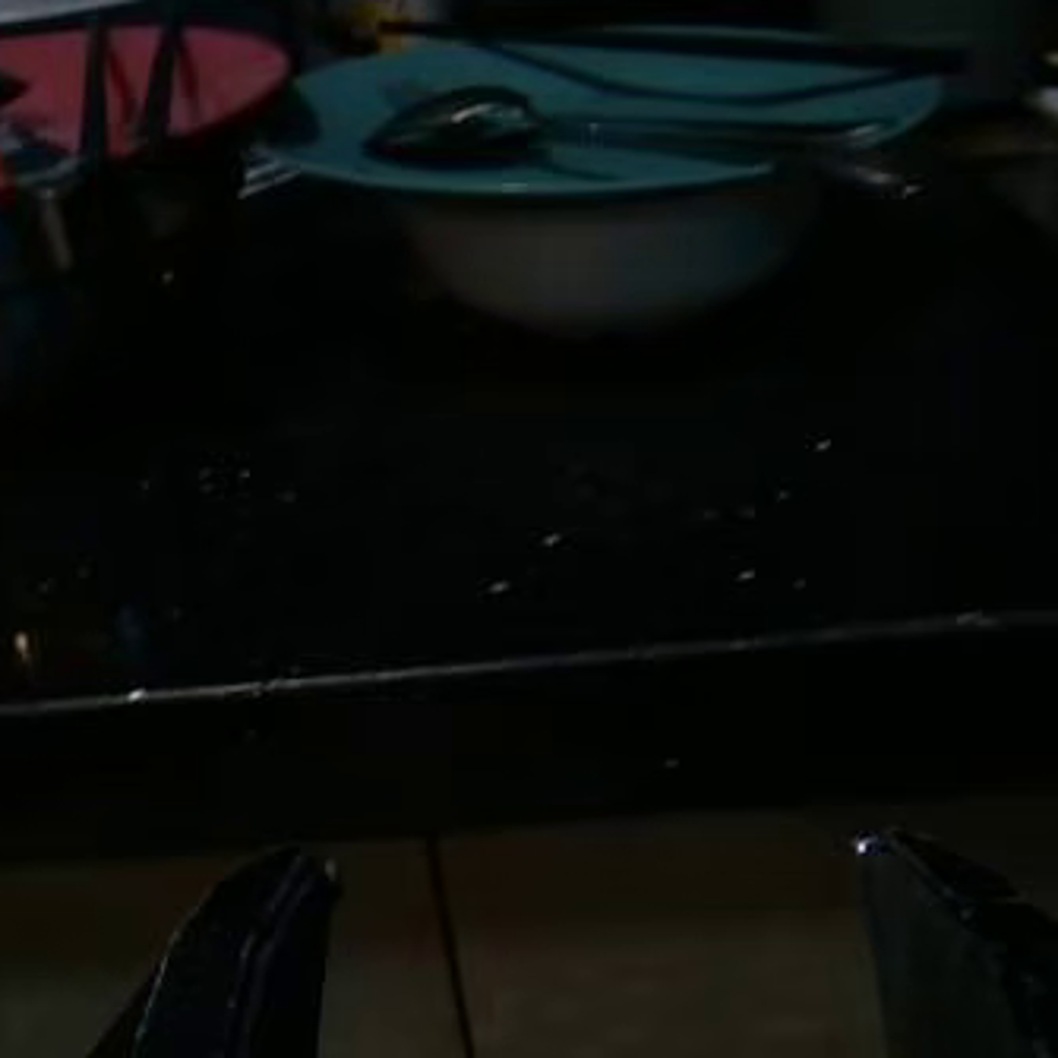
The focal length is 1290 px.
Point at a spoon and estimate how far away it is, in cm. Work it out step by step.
Position in the image: (484, 121)
Edges: (383, 126), (882, 126)
Size in pixels = 882 - 383 = 499 px
Actual size: about 15.9 cm
Distance from the camera = focal length * actual size / size in pixels = 1290 * 15.9 / 499 = 41.1 cm
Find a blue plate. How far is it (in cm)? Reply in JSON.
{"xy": [352, 96], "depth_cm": 45.2}
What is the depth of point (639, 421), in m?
0.36
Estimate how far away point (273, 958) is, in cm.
8.8
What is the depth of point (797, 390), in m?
0.37
